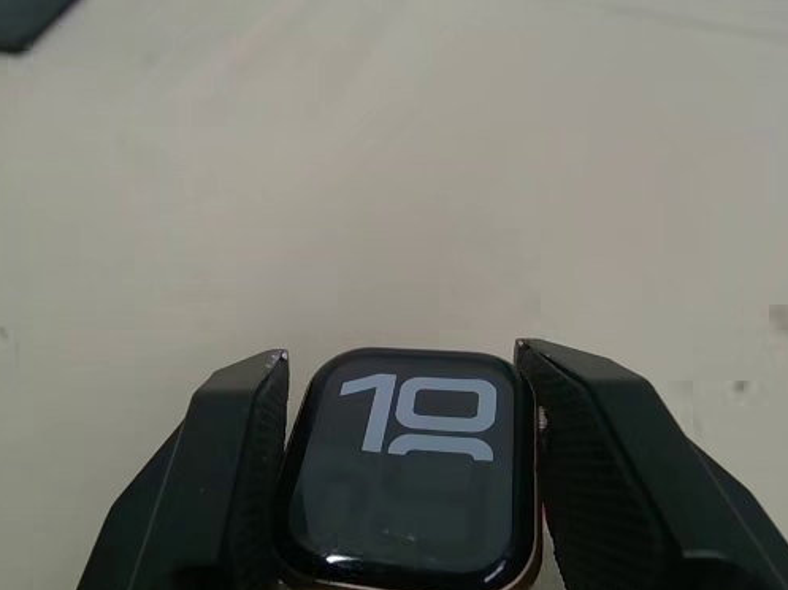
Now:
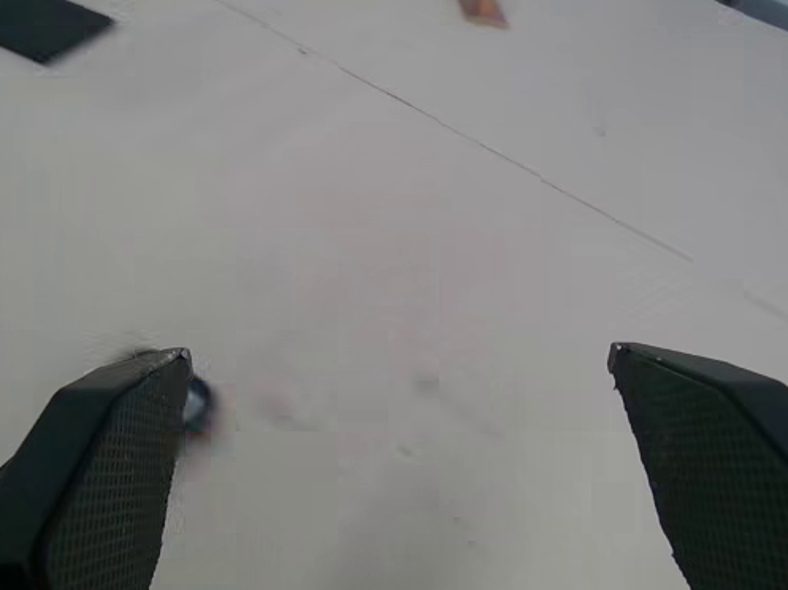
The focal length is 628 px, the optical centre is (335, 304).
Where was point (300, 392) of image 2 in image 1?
hidden
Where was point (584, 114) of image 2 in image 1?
out of view
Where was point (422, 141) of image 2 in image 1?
[537, 22]
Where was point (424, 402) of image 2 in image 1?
out of view
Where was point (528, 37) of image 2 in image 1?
out of view
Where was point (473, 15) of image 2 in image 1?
out of view
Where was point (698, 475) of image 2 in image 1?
on the gripper
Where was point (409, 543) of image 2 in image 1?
out of view
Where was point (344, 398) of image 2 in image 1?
[685, 377]
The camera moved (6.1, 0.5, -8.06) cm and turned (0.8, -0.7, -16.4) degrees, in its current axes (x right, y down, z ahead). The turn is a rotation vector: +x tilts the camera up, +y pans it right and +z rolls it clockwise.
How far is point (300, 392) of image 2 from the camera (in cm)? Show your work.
Match in image 1: hidden, so can't triangulate
Depth by eye ≈ 20.1 cm
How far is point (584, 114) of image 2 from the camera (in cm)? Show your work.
Match in image 1: out of view, so can't triangulate
Depth by eye ≈ 36.6 cm
